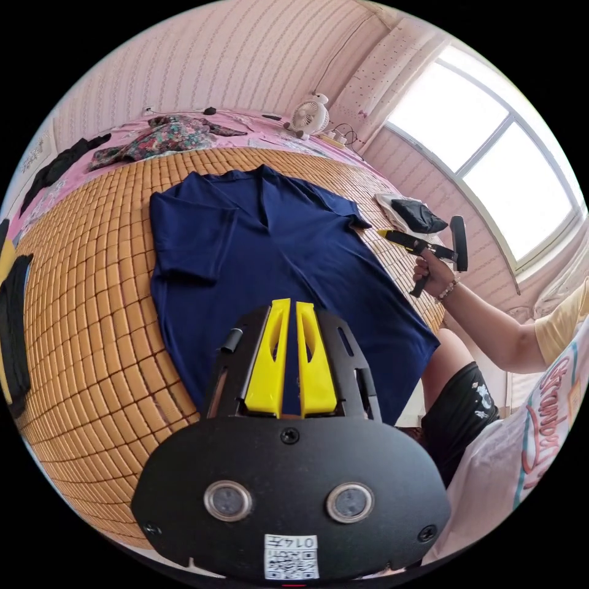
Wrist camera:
<question>Order the spot at pixel (x=264, y=259) and the spot at pixel (x=252, y=354) by distance to the camera: which is closest?</question>
<answer>the spot at pixel (x=252, y=354)</answer>
<question>From this vantage point, how far off is the dark blue t-shirt near (x=263, y=245)?</question>
<answer>approximately 10.2 inches</answer>
<question>Estimate the camera's range to the spot at pixel (x=335, y=240).</question>
<answer>approximately 13.0 inches</answer>
<question>Tell me the distance from the viewpoint to the spot at pixel (x=146, y=246).</question>
<answer>approximately 7.3 inches</answer>
<question>Can you tell me which is farther away, the spot at pixel (x=411, y=381) or the spot at pixel (x=306, y=216)?</question>
<answer>the spot at pixel (x=306, y=216)</answer>
